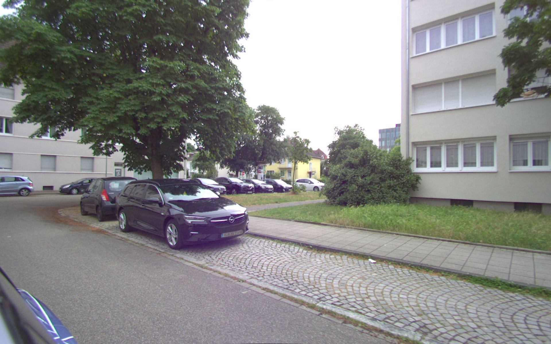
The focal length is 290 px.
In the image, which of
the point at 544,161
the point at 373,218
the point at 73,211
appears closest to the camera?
the point at 373,218

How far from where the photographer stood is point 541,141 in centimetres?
1125

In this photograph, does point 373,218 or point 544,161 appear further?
point 544,161

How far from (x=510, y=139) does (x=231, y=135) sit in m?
13.8

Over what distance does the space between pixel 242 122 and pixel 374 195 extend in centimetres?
1041

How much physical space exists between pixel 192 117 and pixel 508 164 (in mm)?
14134

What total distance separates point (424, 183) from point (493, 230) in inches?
305

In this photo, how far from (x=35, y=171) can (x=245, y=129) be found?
20840 mm

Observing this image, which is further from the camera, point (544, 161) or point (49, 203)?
point (49, 203)

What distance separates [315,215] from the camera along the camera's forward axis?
397 inches

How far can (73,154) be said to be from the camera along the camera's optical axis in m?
28.0

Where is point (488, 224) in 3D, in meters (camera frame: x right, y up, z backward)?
(4.95, -1.20, -6.55)

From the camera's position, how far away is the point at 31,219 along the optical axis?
414 inches

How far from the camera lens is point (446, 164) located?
43.3 feet

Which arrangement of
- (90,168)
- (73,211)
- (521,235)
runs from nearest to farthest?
1. (521,235)
2. (73,211)
3. (90,168)

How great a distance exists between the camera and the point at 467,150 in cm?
1289

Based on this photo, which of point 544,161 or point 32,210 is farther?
point 32,210

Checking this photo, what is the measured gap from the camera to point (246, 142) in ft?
146

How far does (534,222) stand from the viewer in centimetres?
685

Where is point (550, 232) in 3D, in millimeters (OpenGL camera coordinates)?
(5780, -1231, -5931)

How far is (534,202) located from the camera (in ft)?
36.7

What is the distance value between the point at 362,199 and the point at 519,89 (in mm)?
6528

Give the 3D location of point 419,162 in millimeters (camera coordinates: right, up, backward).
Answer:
(7414, 387, -14321)
